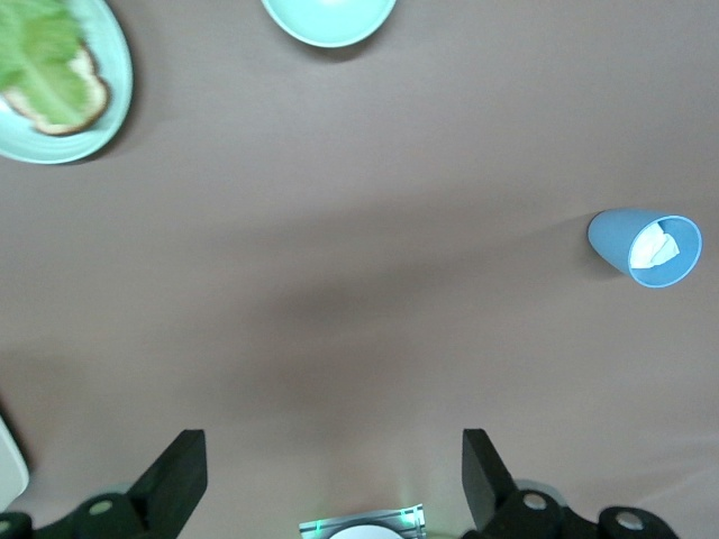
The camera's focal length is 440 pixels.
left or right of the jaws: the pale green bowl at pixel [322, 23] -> left
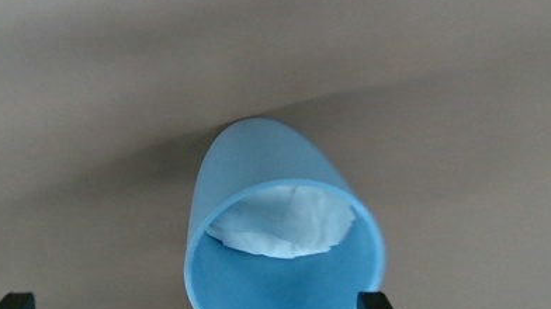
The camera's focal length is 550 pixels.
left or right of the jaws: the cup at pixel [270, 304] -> right
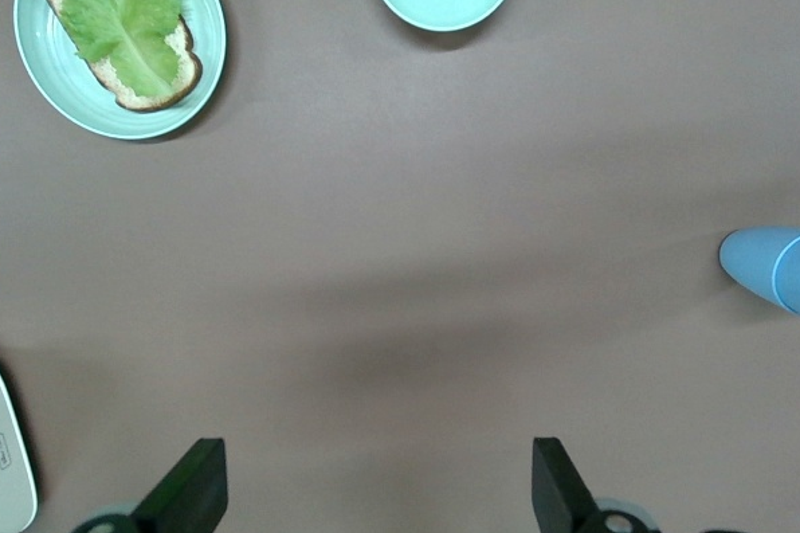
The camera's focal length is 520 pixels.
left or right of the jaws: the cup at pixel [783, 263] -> right
